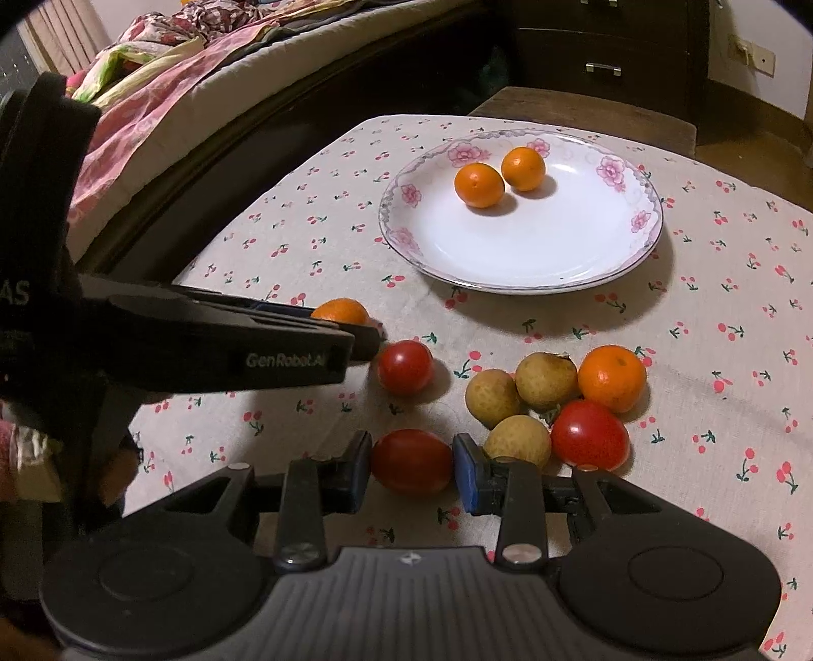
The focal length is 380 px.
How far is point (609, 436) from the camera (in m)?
0.139
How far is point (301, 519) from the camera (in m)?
0.067
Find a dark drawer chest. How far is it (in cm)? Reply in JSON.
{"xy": [571, 56], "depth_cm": 68.3}
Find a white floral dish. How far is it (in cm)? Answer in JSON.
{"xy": [591, 223], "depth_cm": 22.6}
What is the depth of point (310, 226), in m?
0.305
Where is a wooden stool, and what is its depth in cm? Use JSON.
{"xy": [563, 109], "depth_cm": 37.1}
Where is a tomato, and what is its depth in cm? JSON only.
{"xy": [410, 462], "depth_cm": 13.1}
